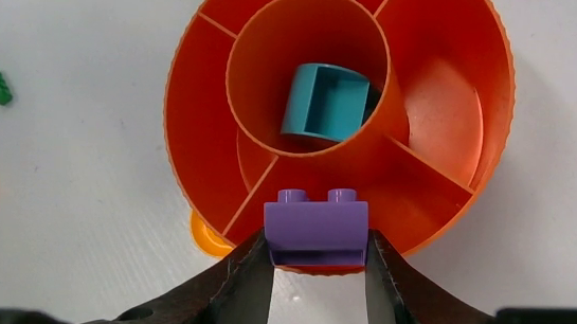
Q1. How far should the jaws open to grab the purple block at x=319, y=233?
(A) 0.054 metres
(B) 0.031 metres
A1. B

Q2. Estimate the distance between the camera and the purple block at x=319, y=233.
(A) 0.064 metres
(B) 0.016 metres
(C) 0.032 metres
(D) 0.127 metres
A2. D

